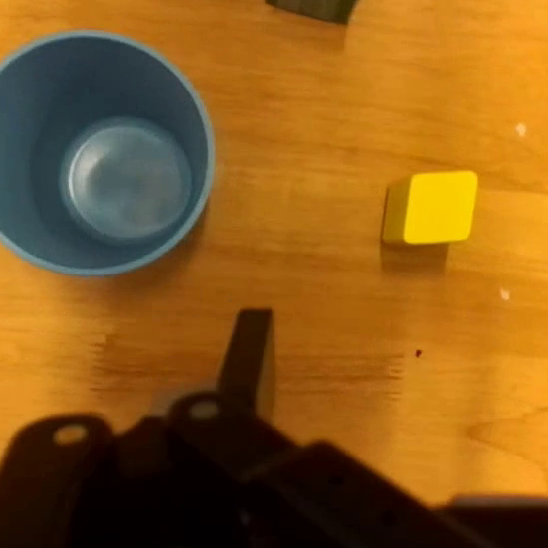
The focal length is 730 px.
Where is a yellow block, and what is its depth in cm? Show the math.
Pixel: (441, 207)
Edges: (384, 207), (474, 207)
Apparent size = 474 - 384 = 90 px
Actual size ~ 4.1 cm
Depth = focal length * actual size / apparent size = 730 * 4.1 / 90 = 33.3 cm
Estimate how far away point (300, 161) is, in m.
0.331
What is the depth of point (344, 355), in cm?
33.2
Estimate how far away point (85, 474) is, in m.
0.098
